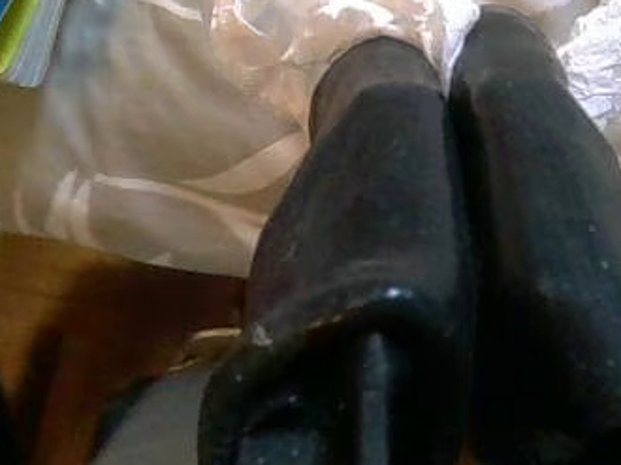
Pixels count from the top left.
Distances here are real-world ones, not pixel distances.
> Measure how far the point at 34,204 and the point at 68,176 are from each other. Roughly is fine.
17 millimeters
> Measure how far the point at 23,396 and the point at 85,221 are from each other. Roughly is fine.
510 millimeters
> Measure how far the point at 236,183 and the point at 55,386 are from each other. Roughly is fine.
528 millimeters
